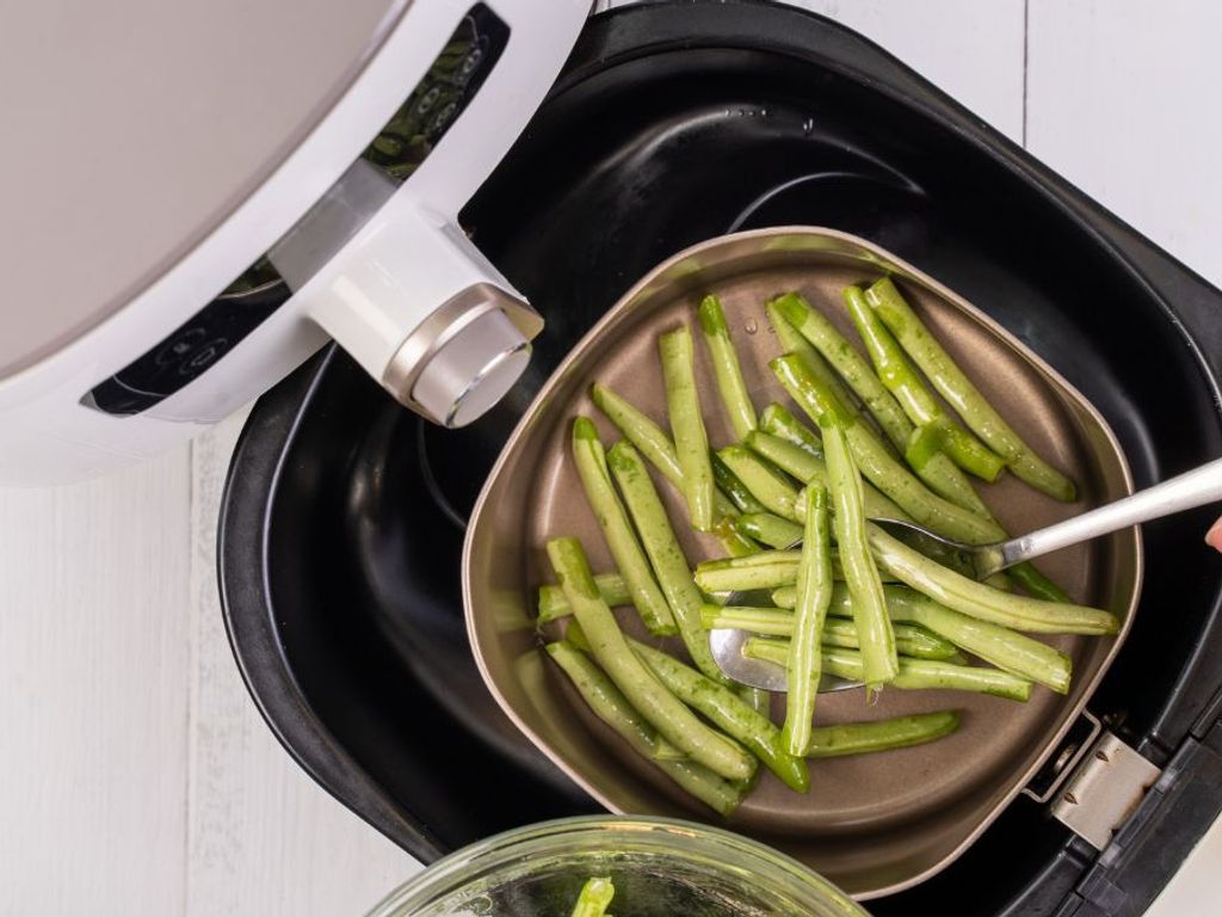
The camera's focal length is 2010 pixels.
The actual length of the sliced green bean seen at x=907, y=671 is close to 76 millimetres.
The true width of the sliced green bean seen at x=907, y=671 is 8 millimetres.
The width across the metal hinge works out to 18 millimetres.
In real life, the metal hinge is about 25 millimetres long.
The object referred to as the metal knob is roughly 30 millimetres long.
